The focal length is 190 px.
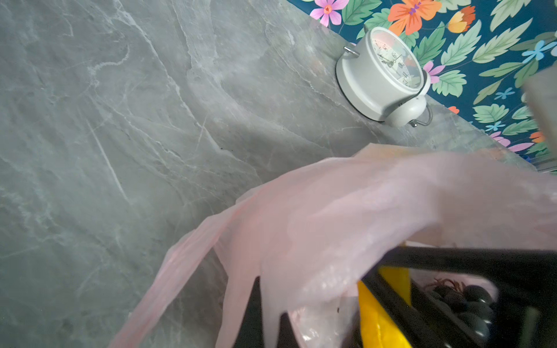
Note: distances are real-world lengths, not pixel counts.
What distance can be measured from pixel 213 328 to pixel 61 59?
216 mm

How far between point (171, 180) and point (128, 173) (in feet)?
0.093

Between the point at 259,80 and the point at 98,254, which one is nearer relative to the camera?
the point at 98,254

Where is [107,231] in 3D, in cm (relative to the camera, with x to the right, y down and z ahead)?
(-10.3, 3.4, 12.6)

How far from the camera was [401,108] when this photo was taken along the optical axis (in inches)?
9.90

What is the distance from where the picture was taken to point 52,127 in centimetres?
13.2

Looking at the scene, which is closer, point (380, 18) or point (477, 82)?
point (380, 18)

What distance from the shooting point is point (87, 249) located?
119 mm

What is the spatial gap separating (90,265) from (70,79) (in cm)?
12.8

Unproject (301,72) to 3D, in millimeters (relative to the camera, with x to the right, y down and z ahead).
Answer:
(44, -127, 258)

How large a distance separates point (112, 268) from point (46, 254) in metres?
0.034

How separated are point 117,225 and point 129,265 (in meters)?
0.026

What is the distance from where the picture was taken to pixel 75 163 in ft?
0.428

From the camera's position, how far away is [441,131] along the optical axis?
365mm

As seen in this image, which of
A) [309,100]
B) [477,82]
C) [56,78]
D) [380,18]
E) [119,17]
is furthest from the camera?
[477,82]

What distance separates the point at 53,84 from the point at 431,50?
538 millimetres

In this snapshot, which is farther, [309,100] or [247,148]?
[309,100]

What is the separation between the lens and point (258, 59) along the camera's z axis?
9.18 inches

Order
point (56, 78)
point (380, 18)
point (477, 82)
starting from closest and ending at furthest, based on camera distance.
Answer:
point (56, 78)
point (380, 18)
point (477, 82)

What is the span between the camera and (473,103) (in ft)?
1.439

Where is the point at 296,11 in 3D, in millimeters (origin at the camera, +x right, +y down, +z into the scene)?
(44, -238, 304)

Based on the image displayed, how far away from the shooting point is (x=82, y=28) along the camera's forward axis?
6.40 inches

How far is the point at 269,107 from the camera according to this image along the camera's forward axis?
21.5 cm
